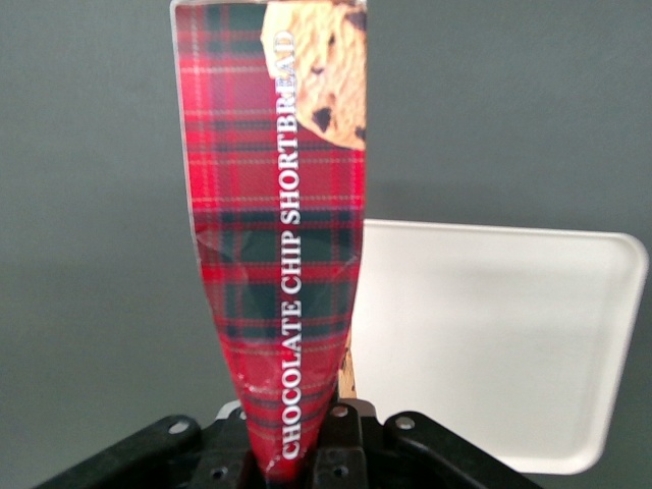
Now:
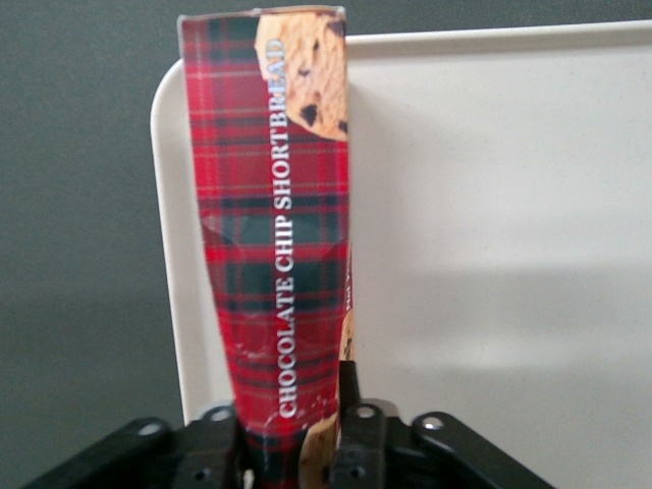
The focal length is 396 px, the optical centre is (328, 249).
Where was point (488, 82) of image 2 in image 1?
[397, 241]
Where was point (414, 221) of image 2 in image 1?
[359, 299]
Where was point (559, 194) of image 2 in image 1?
[426, 292]
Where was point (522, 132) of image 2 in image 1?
[411, 264]
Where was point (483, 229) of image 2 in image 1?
[391, 305]
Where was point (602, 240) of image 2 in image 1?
[445, 313]
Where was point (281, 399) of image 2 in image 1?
moved
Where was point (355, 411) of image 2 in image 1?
on the gripper
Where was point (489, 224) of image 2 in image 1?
[394, 303]
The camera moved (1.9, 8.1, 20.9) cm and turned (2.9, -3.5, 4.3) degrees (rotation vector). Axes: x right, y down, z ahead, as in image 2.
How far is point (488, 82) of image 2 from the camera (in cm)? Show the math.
In image 1: (397, 241)
Lens distortion: small
Corrected for the turn = (397, 241) rotated by (-2.9, 3.5, -4.3) degrees = (422, 255)
Shift in y = 255 - 82 = 173 px
Pixels from centre = 255 - 249 = 6 px
Depth = (focal length × move down - pixels from centre × move ahead) / shift = (396 × 8.1 - 6 × 20.9) / 173 = (3207.6 - 125.4) / 173 = 3082.2 / 173 = 17.8 cm
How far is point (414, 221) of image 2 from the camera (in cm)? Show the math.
In image 1: (359, 299)
Lens distortion: small
Corrected for the turn = (359, 299) rotated by (-2.9, 3.5, -4.3) degrees = (388, 316)
Shift in y = 316 - 221 = 95 px
Pixels from centre = 316 - 249 = 67 px
Depth = (focal length × move down - pixels from centre × move ahead) / shift = (396 × 8.1 - 67 × 20.9) / 95 = (3207.6 - 1400.3) / 95 = 1807.3 / 95 = 19.0 cm
